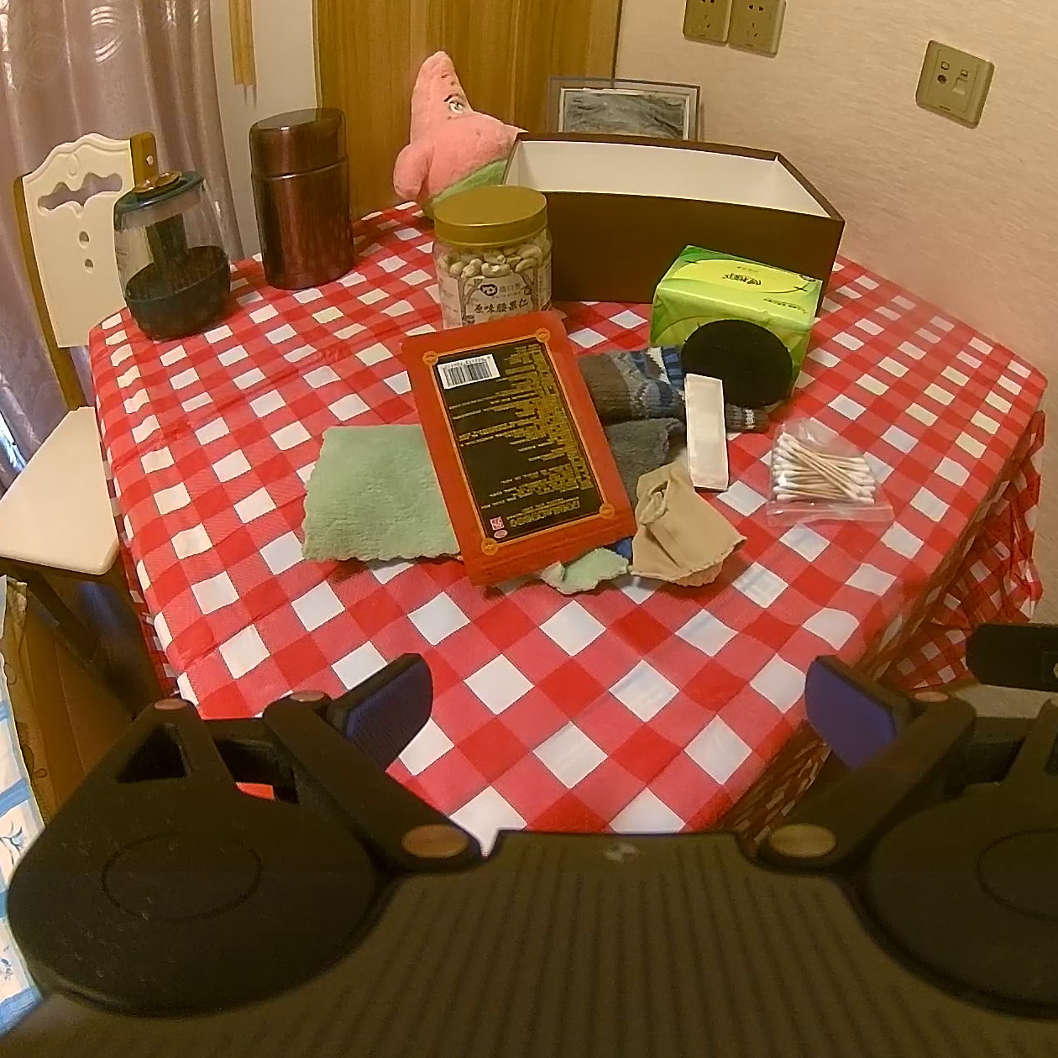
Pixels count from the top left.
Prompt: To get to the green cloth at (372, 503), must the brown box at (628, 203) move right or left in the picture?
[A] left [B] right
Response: A

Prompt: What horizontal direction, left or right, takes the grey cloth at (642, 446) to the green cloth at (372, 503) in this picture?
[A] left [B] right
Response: A

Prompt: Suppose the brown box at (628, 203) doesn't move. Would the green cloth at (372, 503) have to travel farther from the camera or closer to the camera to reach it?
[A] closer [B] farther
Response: B

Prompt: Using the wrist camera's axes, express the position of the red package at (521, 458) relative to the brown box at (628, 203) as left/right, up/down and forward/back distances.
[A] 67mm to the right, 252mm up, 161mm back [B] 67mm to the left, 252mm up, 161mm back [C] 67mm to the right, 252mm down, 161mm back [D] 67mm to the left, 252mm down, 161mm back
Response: D

